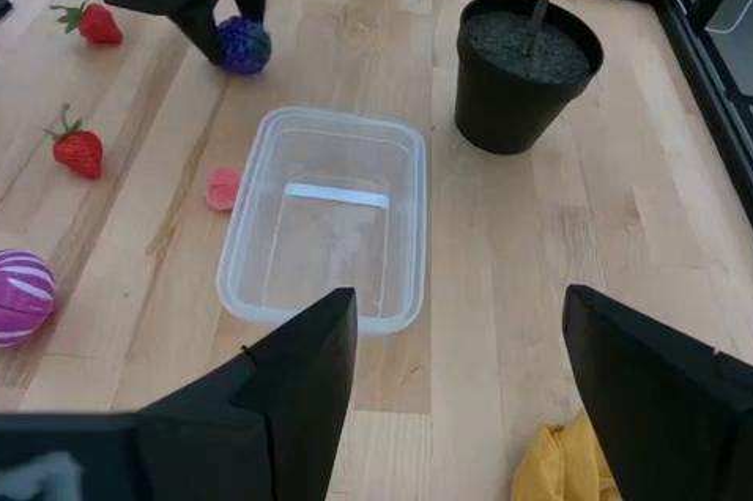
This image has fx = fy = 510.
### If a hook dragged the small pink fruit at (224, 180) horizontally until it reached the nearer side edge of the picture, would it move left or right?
left

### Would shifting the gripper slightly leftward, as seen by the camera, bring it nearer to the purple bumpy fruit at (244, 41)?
yes

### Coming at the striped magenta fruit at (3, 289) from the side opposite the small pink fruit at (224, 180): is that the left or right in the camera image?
left

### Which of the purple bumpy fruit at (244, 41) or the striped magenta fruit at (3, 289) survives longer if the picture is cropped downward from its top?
the striped magenta fruit

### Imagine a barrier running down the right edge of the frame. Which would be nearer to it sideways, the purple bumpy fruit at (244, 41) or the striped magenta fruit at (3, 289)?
the purple bumpy fruit

